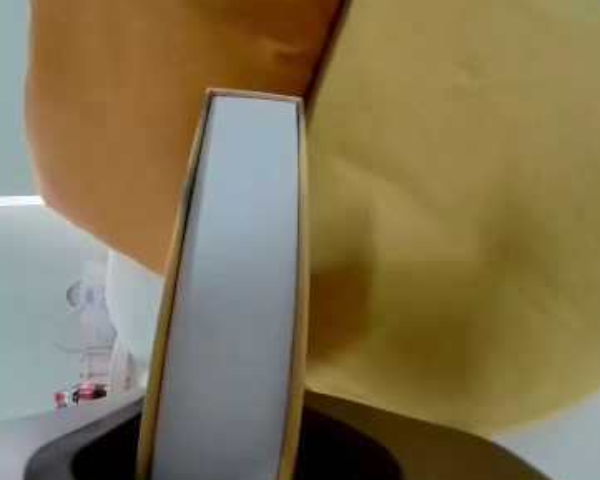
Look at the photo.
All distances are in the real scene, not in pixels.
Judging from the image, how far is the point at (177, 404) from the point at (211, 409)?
0.009 meters.
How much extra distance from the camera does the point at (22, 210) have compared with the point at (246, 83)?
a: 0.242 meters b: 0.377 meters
b
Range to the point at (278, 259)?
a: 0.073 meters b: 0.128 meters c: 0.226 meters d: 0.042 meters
a
